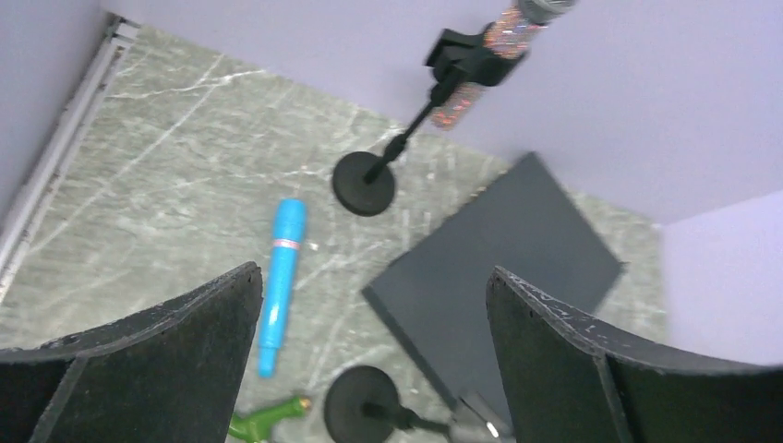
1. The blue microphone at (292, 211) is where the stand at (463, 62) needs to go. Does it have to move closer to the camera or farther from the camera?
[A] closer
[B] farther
B
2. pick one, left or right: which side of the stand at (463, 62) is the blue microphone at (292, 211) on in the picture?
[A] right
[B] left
B
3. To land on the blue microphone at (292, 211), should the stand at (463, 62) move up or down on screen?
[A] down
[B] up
A
